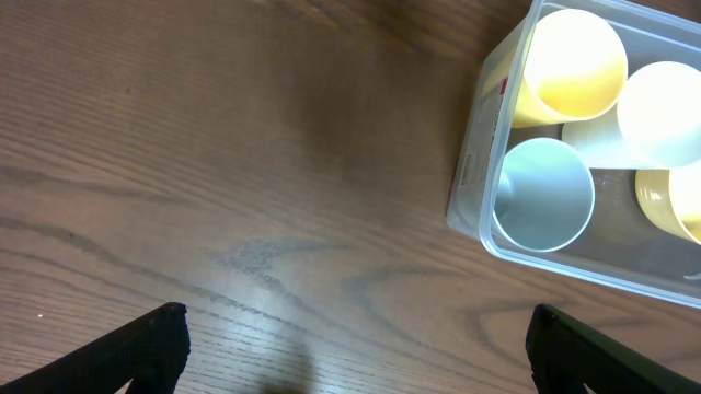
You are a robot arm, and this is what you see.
whats the distance gripper tips -> the white cup @ x=543, y=207
Answer in cm. Roughly 23.7 cm
What planar nudge makes the fingers point straight at the yellow cup @ x=575, y=71 in cm? Right by 16.7 cm / up by 4.1 cm
What's the horizontal offset of the container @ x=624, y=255 from the tool tip in this view in cm? Right by 26.1 cm
Going 40 cm along the direction the fingers point: short of the container still? Nope
